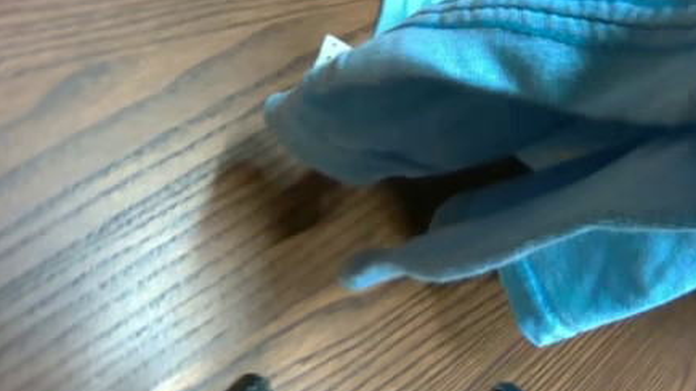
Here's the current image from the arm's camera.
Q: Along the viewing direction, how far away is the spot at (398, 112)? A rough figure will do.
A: ~140 millimetres
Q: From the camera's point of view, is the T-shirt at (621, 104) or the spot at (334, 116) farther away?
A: the spot at (334, 116)
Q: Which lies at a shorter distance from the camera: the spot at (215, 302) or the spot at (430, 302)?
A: the spot at (215, 302)
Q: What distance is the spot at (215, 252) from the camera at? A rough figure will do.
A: ~204 millimetres
